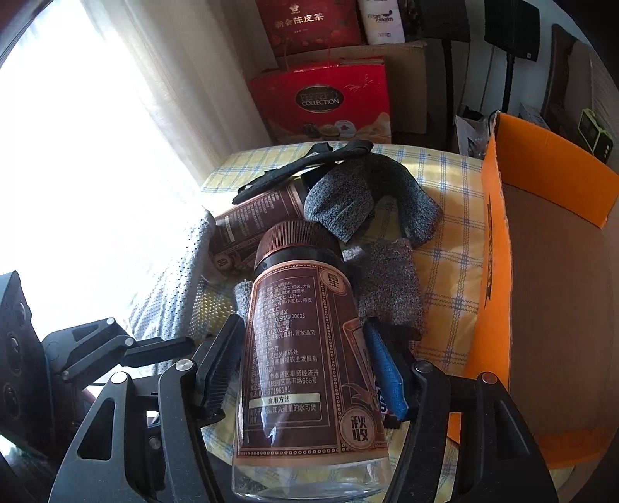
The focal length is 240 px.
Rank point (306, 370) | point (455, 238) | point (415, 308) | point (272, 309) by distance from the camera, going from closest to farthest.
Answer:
1. point (306, 370)
2. point (272, 309)
3. point (415, 308)
4. point (455, 238)

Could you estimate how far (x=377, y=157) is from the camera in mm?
209

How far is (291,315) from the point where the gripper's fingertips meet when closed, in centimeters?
3.5

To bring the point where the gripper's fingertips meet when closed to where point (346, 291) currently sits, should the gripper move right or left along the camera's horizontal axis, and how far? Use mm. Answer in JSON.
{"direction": "right", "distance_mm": 20}

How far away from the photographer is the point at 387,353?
8.3 cm

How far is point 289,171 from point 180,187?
0.321 meters

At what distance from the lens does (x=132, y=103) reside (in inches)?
9.25

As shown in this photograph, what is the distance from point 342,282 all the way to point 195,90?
1.542ft

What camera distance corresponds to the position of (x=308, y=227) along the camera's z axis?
144mm

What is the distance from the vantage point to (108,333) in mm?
128

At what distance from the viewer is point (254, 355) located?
0.295ft

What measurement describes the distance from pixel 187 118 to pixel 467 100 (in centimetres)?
92.6

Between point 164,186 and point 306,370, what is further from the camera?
point 164,186

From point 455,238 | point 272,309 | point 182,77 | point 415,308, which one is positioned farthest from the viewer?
point 182,77

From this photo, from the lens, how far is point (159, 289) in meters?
0.258

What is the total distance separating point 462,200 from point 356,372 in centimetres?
23.5

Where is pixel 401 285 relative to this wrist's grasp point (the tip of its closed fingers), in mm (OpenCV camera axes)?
(74, -15, 40)

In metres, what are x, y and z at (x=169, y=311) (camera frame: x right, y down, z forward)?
(-0.107, 0.044, 0.166)

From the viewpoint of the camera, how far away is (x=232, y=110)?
41.8 cm

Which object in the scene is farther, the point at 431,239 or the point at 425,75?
the point at 425,75

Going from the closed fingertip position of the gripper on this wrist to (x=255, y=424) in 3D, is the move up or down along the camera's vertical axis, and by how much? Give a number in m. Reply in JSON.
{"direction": "down", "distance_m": 0.021}

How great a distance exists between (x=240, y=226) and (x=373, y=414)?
17.7 centimetres

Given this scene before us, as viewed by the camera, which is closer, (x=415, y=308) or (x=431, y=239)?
(x=415, y=308)

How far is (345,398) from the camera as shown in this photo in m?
0.072

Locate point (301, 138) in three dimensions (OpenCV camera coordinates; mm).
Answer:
(-5, -322, 594)

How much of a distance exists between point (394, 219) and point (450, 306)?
0.105 metres

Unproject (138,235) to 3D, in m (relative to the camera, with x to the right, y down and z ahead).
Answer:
(-0.359, -0.047, 0.428)
